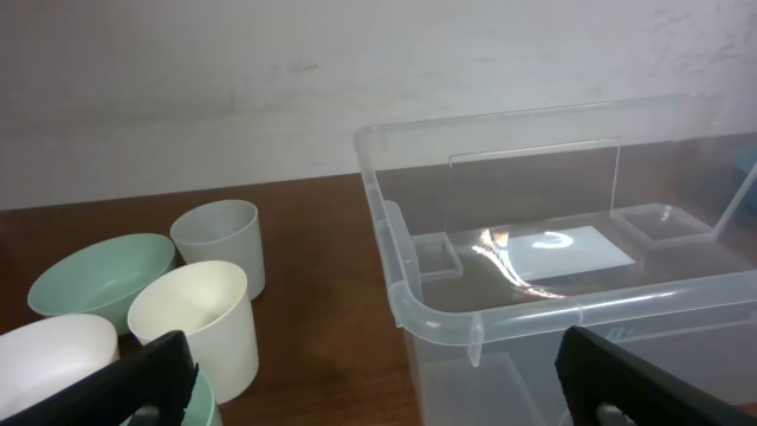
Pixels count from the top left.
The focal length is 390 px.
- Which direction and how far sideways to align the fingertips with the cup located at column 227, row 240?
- 12.9 centimeters to the left
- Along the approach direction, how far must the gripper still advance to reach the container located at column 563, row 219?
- 33.3 centimeters
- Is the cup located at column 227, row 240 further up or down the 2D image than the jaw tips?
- up
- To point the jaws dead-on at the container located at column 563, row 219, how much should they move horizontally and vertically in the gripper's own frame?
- 21.7 centimeters to the right, then 13.3 centimeters down
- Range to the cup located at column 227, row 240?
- 32.4 centimeters
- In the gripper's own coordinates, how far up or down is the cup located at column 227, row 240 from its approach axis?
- 9.1 centimeters down
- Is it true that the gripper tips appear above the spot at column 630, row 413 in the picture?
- yes
